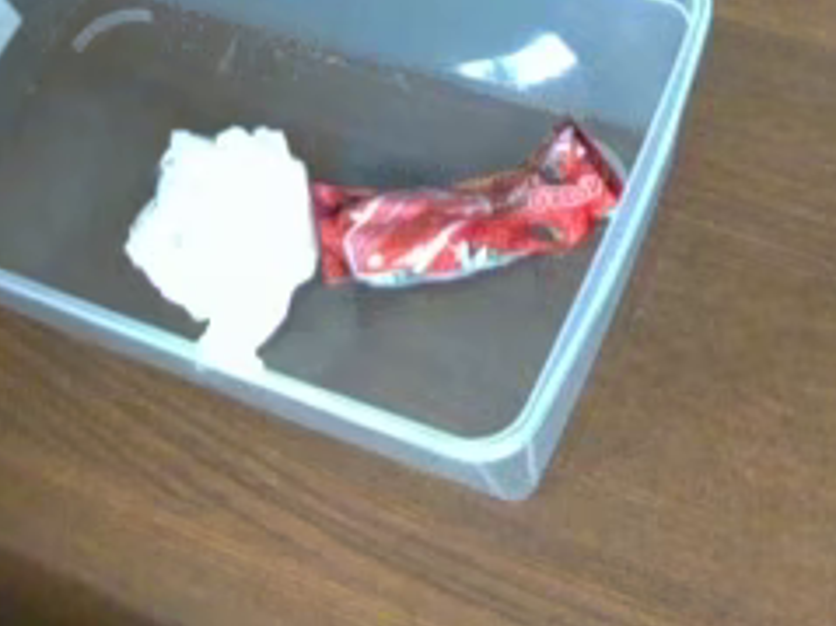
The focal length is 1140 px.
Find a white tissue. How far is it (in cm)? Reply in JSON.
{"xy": [222, 243], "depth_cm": 44.4}
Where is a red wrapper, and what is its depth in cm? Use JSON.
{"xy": [400, 236], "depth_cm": 43.4}
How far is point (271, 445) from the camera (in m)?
0.437
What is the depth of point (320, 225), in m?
0.447
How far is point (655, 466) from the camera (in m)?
0.415
